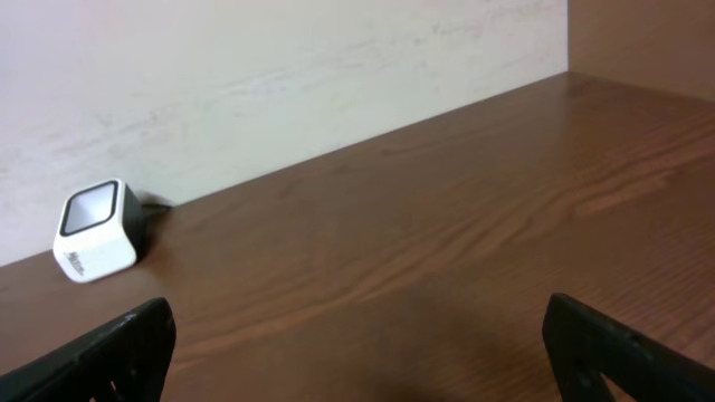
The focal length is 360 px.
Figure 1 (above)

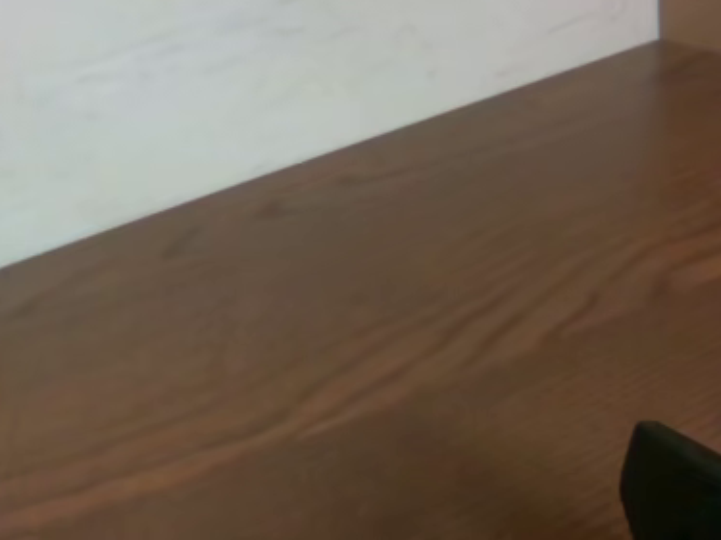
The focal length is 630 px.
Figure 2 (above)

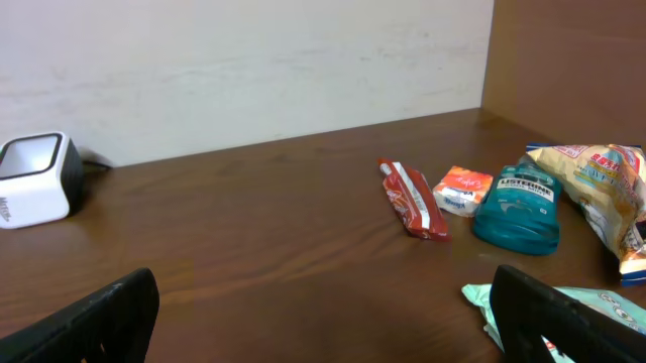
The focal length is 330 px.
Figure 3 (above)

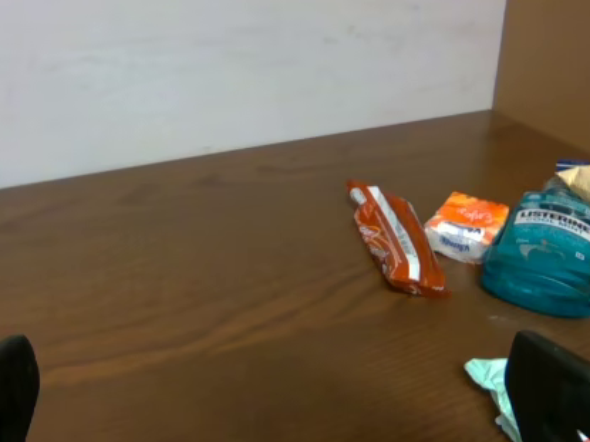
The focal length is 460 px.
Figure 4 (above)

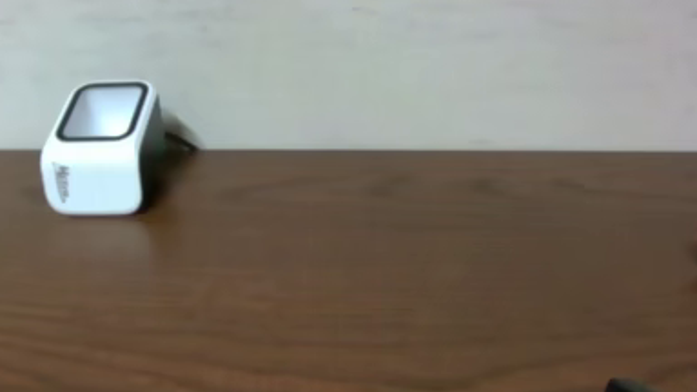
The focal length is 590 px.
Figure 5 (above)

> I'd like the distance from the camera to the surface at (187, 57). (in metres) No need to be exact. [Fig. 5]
About 0.58 metres.
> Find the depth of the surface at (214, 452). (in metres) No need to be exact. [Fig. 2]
Close to 0.32 metres.
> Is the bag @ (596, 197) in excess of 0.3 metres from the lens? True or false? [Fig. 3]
True
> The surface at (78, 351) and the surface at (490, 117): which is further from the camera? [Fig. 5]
The more distant is the surface at (490, 117).
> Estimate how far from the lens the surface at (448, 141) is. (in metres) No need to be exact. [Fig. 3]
I'd estimate 0.58 metres.
